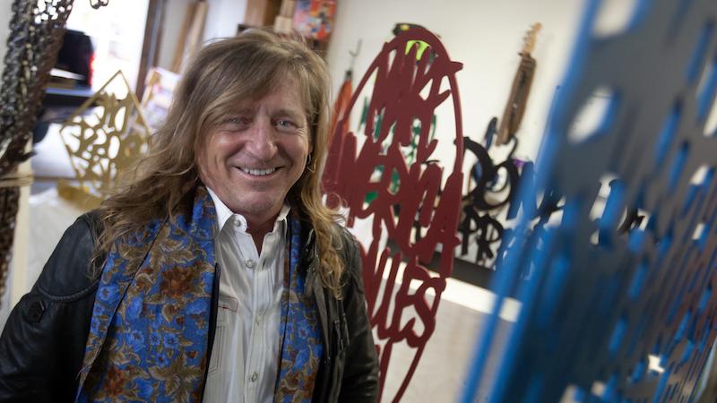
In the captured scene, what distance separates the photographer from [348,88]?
19.8 feet

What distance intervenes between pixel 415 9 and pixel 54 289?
17.6ft

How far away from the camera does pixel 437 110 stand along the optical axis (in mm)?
5832

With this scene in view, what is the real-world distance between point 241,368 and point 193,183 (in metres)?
0.37

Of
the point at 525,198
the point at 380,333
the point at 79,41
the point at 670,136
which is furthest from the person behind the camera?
the point at 79,41

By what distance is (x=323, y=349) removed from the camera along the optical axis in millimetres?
1294

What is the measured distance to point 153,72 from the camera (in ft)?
18.4

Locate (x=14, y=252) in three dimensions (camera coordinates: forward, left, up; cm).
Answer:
(185, 100, -15)

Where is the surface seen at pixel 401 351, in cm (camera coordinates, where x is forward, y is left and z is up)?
(339, -23, -80)

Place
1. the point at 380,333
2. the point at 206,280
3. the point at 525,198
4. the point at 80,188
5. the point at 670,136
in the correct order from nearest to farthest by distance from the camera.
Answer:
the point at 525,198, the point at 670,136, the point at 206,280, the point at 380,333, the point at 80,188

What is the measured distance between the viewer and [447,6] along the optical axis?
5.73 meters

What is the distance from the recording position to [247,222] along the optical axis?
1257 mm

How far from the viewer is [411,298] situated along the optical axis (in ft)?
7.45

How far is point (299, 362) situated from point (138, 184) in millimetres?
464

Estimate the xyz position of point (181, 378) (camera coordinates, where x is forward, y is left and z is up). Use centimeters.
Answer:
(113, 31, -31)

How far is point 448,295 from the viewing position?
11.0ft

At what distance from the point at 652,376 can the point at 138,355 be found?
2.86 ft

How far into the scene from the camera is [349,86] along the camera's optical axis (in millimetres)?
6109

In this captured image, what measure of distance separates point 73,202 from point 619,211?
12.6 ft

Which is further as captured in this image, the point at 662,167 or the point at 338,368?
the point at 338,368

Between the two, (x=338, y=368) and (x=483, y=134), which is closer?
(x=338, y=368)

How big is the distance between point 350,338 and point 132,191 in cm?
56
